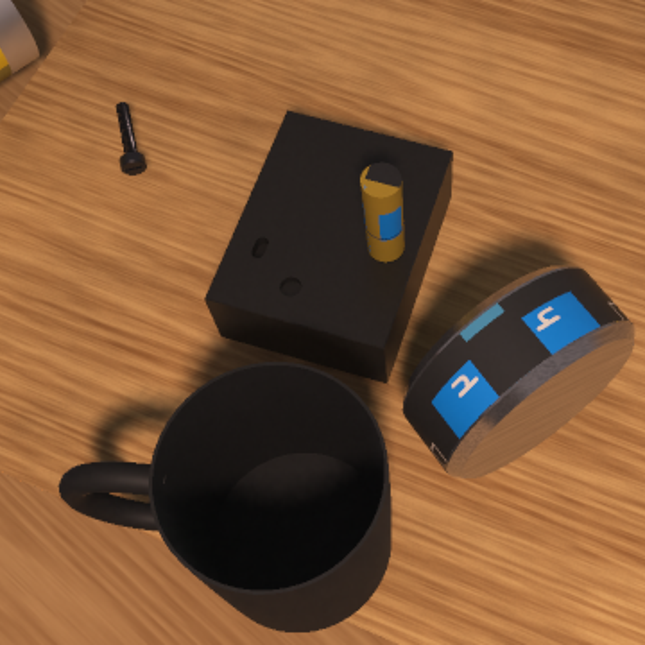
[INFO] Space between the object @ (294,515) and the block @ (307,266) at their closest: 3.5cm
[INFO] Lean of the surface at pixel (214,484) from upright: 2 degrees
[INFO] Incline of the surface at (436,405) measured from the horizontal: 60 degrees
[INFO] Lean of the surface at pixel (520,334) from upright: 84 degrees
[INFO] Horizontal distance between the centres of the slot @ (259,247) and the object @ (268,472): 10.9cm
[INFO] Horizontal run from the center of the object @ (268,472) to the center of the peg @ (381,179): 11.2cm
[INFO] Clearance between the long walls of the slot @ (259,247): 0.5cm
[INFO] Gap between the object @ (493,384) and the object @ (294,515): 1.8cm
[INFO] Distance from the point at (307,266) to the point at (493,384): 10.5cm
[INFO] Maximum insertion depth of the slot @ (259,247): 0.5cm
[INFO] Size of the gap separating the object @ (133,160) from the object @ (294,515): 14.9cm
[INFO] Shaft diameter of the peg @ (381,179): 1.5cm
